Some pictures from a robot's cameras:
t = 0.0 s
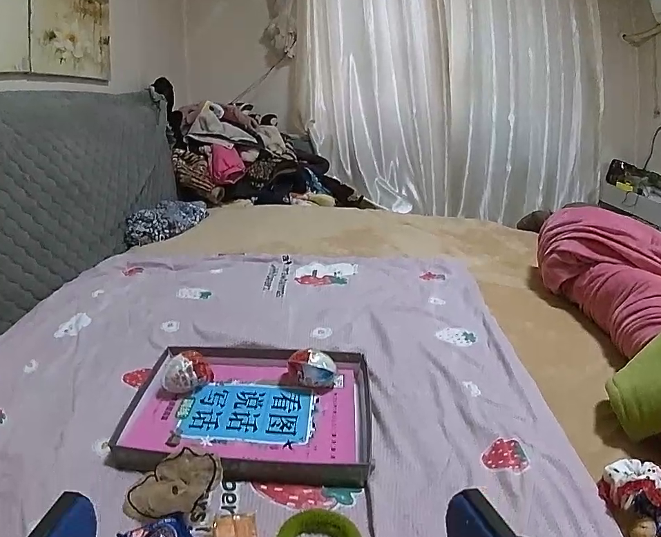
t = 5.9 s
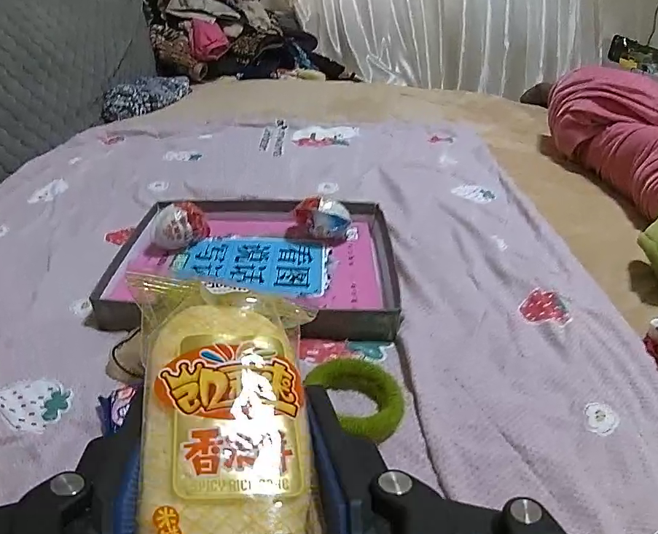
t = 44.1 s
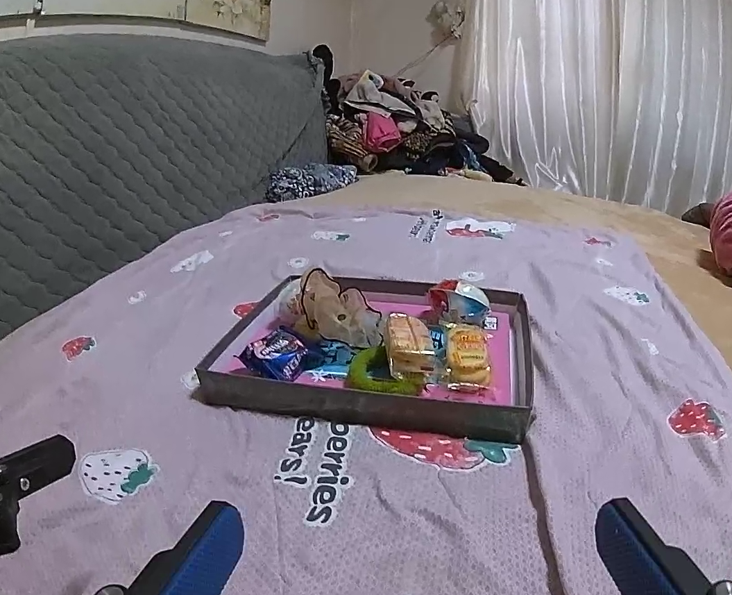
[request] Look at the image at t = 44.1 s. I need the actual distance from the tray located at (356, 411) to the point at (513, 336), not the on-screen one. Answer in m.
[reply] It's about 0.21 m.
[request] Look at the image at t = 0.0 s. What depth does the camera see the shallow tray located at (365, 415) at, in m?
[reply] The depth is 0.50 m.
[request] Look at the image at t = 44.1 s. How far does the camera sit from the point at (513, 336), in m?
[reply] Approximately 0.45 m.
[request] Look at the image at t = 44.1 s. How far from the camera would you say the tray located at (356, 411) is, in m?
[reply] Close to 0.34 m.
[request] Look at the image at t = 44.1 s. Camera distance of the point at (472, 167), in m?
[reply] I'd say 2.07 m.
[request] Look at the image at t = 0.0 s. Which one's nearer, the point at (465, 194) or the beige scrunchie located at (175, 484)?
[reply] It looks like the beige scrunchie located at (175, 484) is nearer.
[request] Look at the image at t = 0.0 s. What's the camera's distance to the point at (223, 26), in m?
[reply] Roughly 2.55 m.
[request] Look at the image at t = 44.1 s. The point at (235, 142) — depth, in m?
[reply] 1.22 m from the camera.
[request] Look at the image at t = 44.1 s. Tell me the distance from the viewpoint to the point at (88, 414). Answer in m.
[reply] The point at (88, 414) sits about 0.35 m away.
